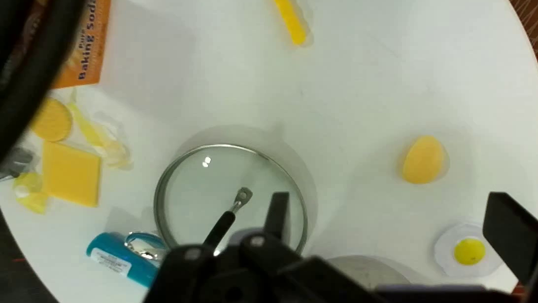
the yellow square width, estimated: 7 cm
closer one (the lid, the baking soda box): the baking soda box
